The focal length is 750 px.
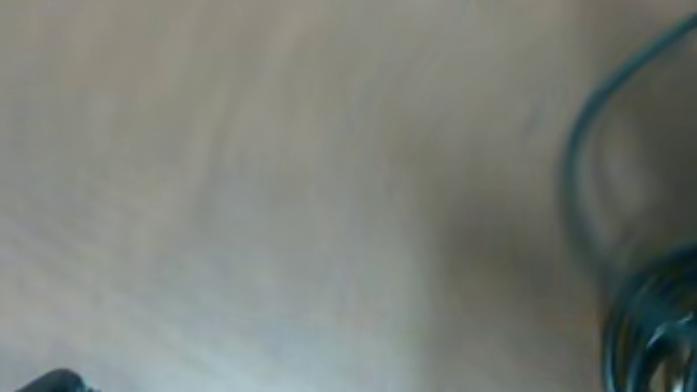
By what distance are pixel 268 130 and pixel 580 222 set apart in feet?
0.37

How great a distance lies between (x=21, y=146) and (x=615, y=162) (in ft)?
0.67

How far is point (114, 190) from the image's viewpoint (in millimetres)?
268

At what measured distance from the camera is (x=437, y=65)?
27.0 centimetres

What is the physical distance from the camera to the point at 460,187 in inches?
10.20

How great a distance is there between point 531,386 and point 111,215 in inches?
5.90

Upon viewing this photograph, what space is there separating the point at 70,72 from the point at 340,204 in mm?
108

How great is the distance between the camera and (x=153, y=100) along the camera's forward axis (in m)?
0.28

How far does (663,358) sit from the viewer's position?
233 millimetres

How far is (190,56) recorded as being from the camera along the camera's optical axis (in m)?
0.28

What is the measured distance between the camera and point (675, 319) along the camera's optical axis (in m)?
0.24

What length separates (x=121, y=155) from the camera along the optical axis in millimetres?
271

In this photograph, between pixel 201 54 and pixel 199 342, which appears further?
pixel 201 54

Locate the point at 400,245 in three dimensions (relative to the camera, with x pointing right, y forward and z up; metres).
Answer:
(0.018, 0.256, -0.016)

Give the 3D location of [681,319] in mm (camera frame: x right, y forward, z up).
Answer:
(109, 235, -41)

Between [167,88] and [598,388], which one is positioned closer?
[598,388]

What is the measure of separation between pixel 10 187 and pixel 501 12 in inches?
7.15

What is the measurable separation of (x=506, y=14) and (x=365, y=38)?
54 mm

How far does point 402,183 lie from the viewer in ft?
0.85

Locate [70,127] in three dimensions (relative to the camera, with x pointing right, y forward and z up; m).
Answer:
(-0.094, 0.275, 0.024)

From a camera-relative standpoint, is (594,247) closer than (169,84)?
Yes
